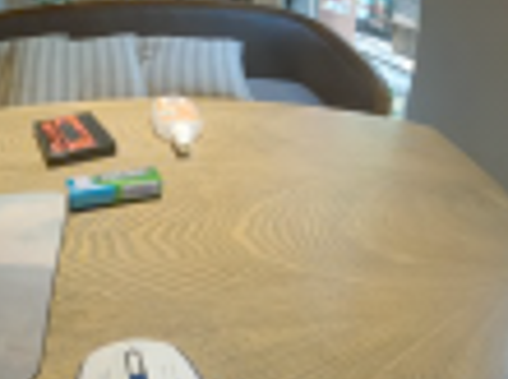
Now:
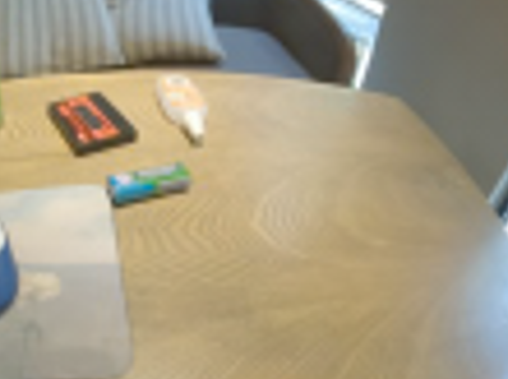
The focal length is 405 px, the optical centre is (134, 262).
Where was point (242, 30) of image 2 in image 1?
[275, 81]
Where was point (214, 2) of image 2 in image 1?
[246, 54]
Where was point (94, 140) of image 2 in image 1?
[67, 151]
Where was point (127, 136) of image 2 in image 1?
[105, 149]
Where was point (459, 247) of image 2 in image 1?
[504, 265]
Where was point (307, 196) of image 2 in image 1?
[311, 207]
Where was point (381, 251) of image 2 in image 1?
[405, 267]
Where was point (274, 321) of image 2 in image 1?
[244, 343]
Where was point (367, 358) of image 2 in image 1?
out of view
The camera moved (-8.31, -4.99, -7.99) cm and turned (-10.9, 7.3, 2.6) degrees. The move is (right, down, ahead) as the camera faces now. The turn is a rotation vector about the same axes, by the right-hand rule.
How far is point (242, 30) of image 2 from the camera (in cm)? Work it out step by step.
Match in image 1: (275, 81)
Lens distortion: too large to triangulate
Estimated depth ≈ 126.4 cm
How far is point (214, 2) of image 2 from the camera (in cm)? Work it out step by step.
Match in image 1: (246, 54)
Lens distortion: too large to triangulate
Estimated depth ≈ 125.8 cm
